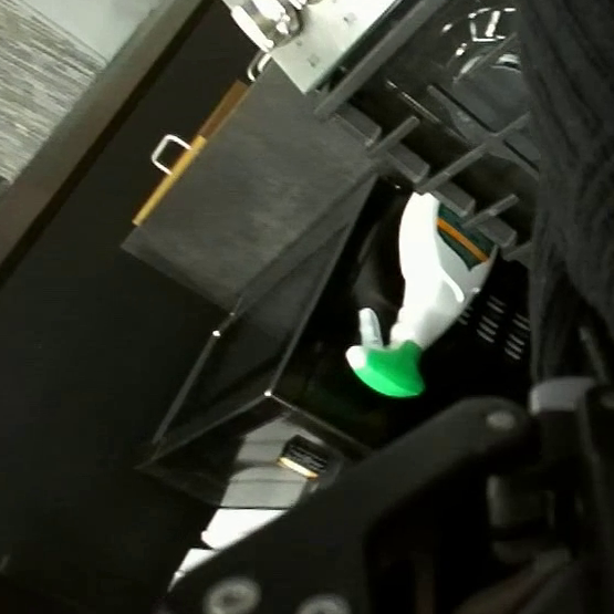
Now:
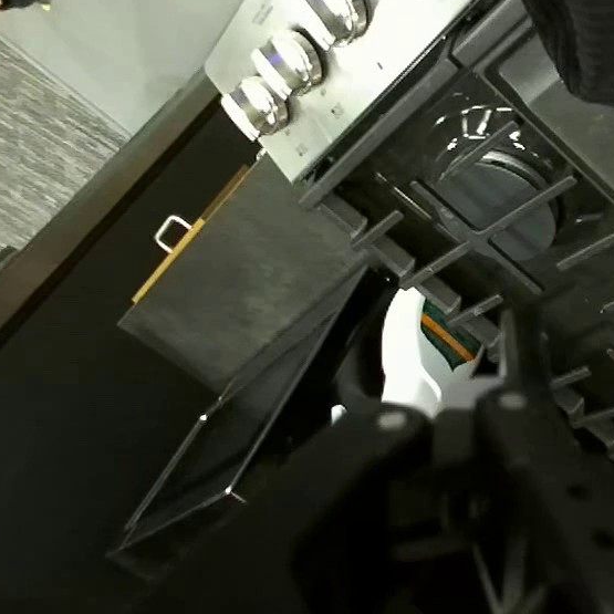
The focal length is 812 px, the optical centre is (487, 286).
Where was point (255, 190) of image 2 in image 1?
[261, 105]
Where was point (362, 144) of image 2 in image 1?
[378, 51]
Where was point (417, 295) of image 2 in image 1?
[432, 200]
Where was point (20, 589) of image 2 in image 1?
[59, 504]
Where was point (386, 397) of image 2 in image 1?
[407, 300]
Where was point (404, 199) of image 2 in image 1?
[415, 105]
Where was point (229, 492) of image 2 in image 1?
[269, 395]
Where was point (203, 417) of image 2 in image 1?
[216, 333]
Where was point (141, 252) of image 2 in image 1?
[136, 175]
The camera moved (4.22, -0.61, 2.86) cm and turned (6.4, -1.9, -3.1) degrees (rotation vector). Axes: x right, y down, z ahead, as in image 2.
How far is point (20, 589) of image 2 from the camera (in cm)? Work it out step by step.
In image 1: (59, 504)
Lens distortion: small
Without the rotation = (59, 504) rotated by (-6.4, 1.9, 3.1) degrees = (65, 576)
Disparity in x = 65 - 20 = 45 px
Pixels from centre = 65 - 487 = -422 px
Depth = (focal length · move right - pixels from centre · move ahead) / disparity = (812 · 4.22 - (-422) · 2.86) / 45 = (3426.64 - (-1206.92)) / 45 = 4633.56 / 45 = 103.0 cm
